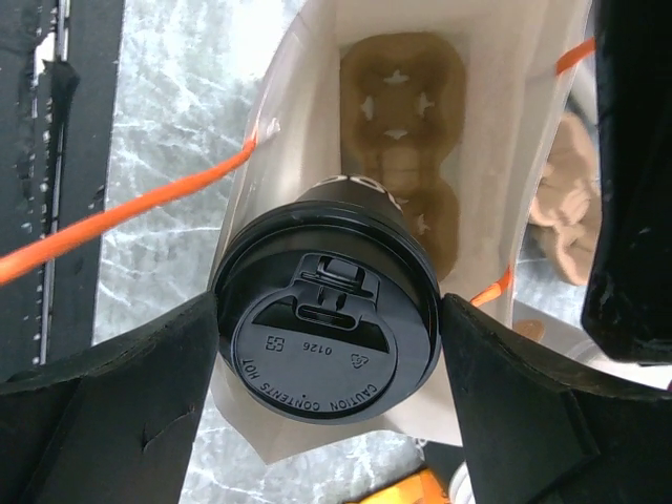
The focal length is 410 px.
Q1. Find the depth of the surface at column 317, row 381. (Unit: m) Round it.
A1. 0.15 m

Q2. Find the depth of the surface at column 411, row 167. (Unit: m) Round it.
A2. 0.36 m

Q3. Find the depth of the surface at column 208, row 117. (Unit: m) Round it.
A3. 0.34 m

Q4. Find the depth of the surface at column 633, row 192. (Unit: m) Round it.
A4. 0.07 m

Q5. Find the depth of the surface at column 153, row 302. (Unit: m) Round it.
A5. 0.36 m

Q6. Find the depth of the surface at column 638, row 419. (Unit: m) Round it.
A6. 0.04 m

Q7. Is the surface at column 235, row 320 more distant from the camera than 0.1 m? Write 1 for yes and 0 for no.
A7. 1

